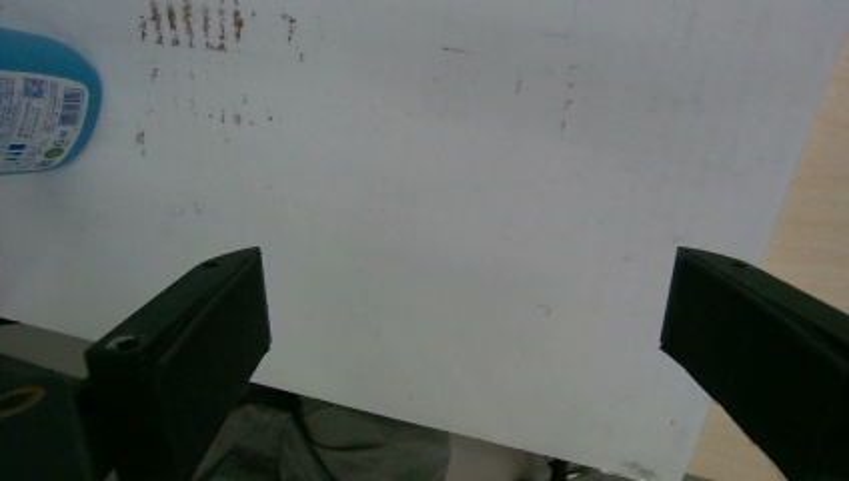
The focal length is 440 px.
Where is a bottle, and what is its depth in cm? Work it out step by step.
Position in the image: (49, 77)
Opposite edges: (50, 41), (50, 167)
Size in the image = 167 - 41 = 126 px
Actual size ≈ 7.7 cm
Depth = focal length * actual size / size in the image = 440 * 7.7 / 126 = 26.9 cm
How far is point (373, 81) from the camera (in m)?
0.25
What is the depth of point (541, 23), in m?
0.22
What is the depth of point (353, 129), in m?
0.26
